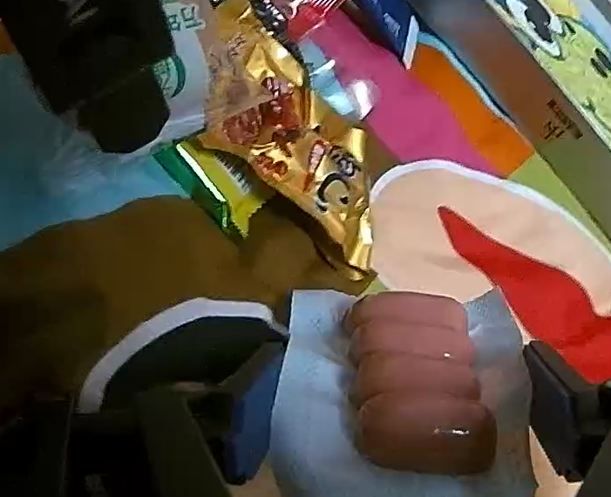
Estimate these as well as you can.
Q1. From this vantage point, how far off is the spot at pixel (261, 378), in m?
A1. Approximately 0.115m

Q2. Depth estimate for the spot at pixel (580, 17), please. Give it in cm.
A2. Approximately 48.7cm

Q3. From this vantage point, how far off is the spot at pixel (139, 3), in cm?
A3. Approximately 7.5cm

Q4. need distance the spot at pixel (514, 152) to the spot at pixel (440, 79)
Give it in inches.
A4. Approximately 2.0in

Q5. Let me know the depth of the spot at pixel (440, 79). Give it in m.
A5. Approximately 0.306m

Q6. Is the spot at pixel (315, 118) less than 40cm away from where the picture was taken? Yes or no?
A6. Yes

